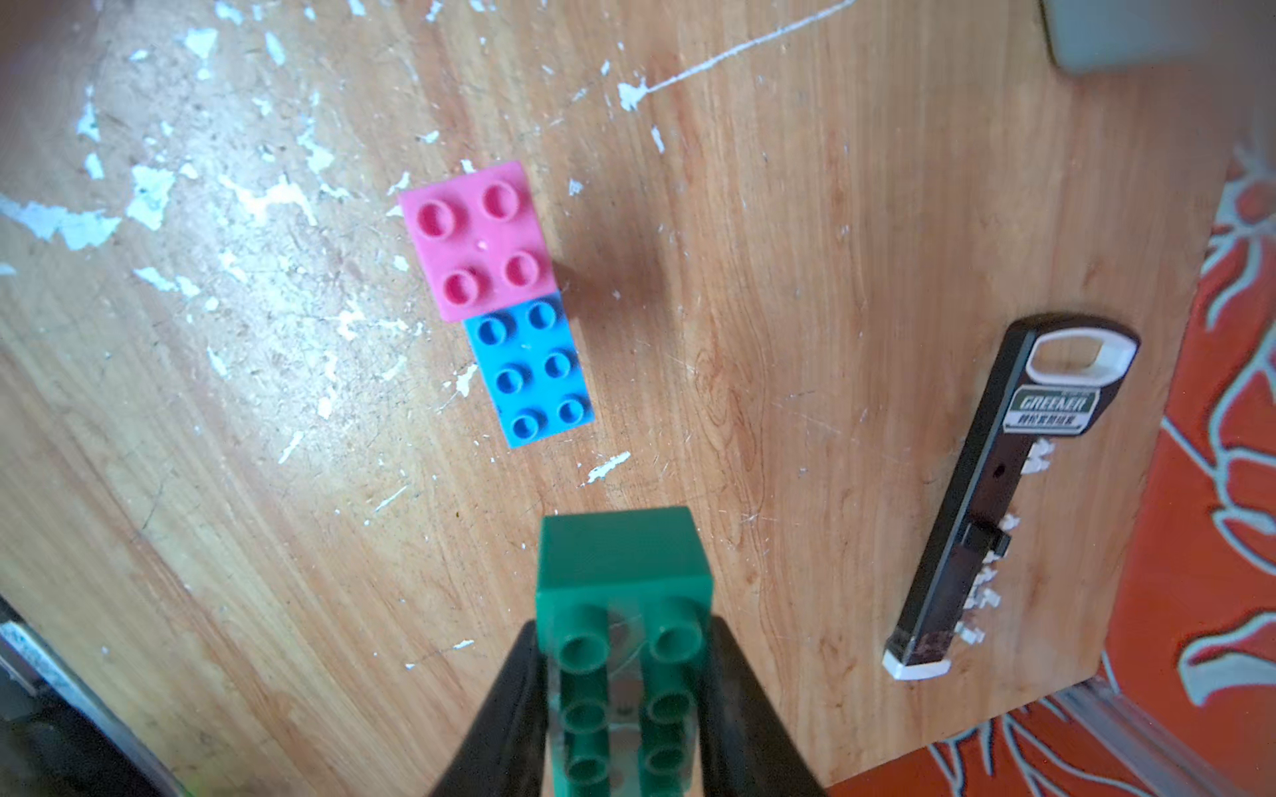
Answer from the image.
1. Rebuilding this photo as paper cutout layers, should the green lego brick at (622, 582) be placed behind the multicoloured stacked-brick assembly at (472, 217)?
no
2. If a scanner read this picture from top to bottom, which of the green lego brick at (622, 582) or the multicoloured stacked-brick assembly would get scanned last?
the green lego brick
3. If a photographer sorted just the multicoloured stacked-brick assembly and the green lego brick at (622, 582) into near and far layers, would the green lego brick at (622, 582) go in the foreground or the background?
the foreground
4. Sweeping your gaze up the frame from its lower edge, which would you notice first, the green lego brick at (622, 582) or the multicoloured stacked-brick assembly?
the green lego brick
